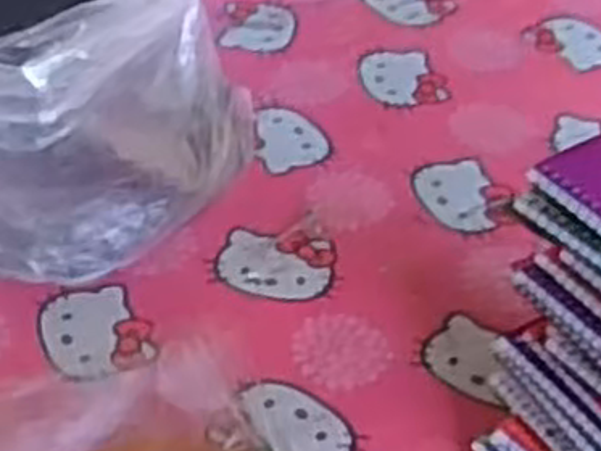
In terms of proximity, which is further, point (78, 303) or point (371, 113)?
point (371, 113)

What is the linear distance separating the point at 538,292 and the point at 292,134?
373 mm

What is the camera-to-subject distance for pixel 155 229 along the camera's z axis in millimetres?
770

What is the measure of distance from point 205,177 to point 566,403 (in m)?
0.276

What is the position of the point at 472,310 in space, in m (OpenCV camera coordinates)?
(0.118, 0.059, 0.855)

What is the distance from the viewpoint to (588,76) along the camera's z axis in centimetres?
110.6

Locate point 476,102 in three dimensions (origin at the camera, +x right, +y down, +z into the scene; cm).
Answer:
(14.9, -10.7, 104.5)

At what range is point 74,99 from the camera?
0.664 metres

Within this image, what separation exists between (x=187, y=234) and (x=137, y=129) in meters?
0.144

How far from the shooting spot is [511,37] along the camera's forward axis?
1136mm

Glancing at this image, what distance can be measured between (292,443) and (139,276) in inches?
6.74

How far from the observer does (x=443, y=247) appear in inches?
35.58

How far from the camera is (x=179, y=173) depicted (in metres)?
0.770

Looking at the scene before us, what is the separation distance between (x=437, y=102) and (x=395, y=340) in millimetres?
288

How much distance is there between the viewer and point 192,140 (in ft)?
2.634

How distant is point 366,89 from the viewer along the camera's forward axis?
1033 mm

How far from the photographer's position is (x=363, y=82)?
103.9 centimetres

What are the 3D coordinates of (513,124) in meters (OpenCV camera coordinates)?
(0.177, -0.086, 1.031)

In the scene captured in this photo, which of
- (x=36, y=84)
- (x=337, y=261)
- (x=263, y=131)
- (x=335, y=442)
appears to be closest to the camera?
(x=36, y=84)

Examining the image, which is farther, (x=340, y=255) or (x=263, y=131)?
(x=263, y=131)

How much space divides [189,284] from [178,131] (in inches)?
4.41

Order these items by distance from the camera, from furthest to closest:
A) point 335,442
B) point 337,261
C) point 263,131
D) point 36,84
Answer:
1. point 263,131
2. point 337,261
3. point 335,442
4. point 36,84
